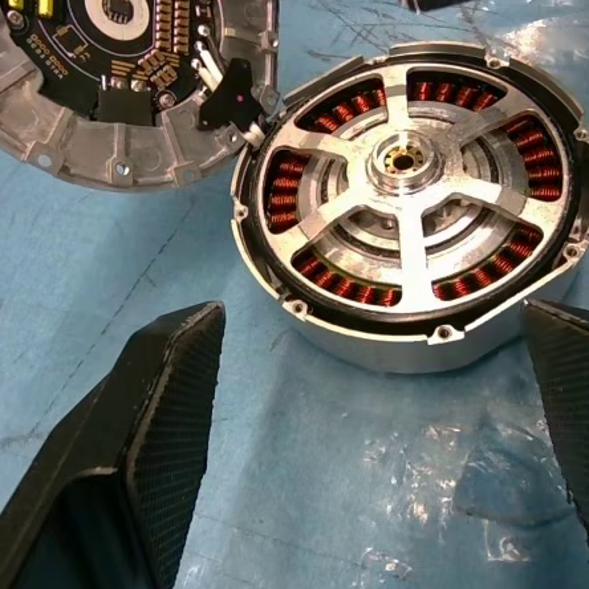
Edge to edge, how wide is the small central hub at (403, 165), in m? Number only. 0.018
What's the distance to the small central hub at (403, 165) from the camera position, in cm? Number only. 14.2
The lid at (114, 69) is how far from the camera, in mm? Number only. 132
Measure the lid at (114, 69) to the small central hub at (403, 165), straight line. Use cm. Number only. 7.9
